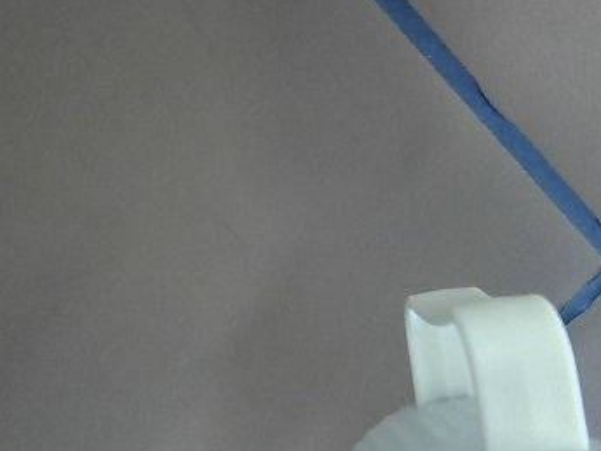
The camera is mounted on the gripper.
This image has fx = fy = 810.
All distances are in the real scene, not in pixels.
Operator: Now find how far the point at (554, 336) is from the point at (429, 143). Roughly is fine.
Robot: 8 inches
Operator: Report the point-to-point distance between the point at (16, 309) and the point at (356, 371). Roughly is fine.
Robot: 6 inches
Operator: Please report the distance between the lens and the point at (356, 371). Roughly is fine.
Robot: 14 inches
